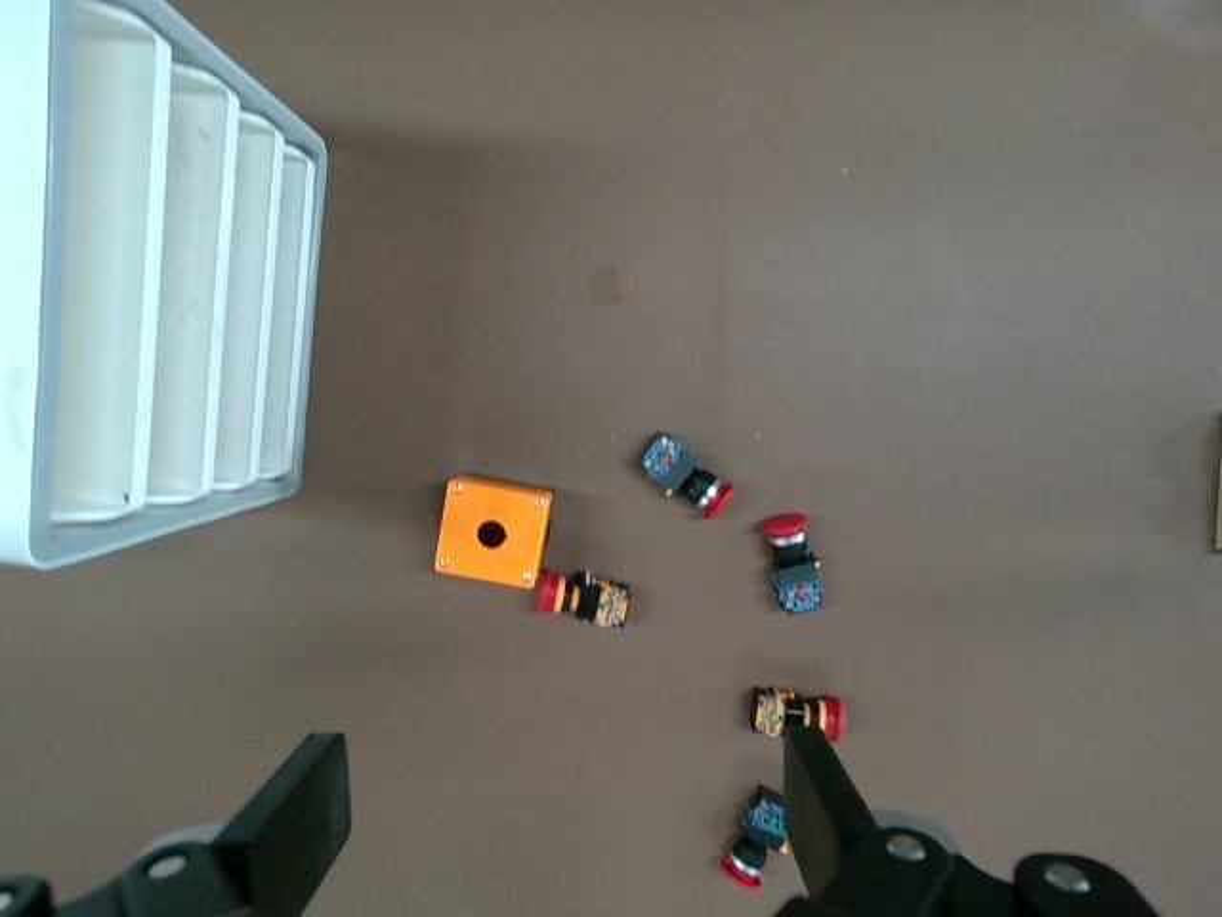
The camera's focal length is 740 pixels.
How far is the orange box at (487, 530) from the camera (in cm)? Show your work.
Physical size ≈ 7.8 cm
Endpoints: (442, 522), (544, 540)
Apparent size = sqrt((544 - 442)^2 + (540 - 522)^2) = 104 px
Distance = focal length * physical size / apparent size = 740 * 7.8 / 104 = 55.5 cm
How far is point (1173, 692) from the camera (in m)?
0.641
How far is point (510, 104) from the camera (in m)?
0.587
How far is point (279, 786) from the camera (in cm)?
12.7
